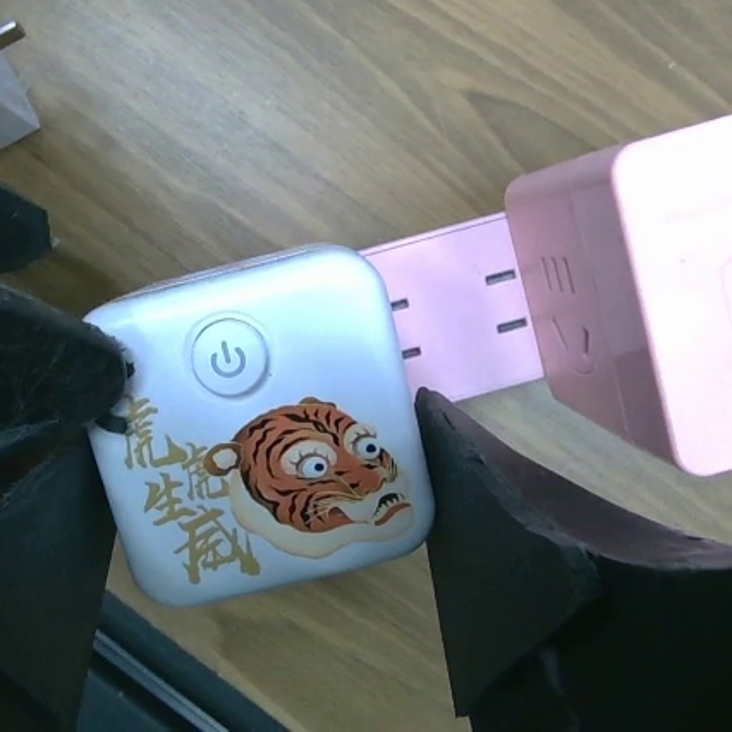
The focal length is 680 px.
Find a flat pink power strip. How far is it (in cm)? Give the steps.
Position in the image: (463, 303)
Edge pixels: (432, 230), (477, 394)
Span in pixels = sqrt((477 - 432)^2 + (394 - 230)^2) = 170 px
Real span ≈ 4.4 cm
Distance = focal length * real span / span in pixels = 680 * 4.4 / 170 = 17.6 cm
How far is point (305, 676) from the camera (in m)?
0.21
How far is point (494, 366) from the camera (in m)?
0.17
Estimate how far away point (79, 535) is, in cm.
11.5
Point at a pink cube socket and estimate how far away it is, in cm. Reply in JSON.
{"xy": [686, 303], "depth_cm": 11.4}
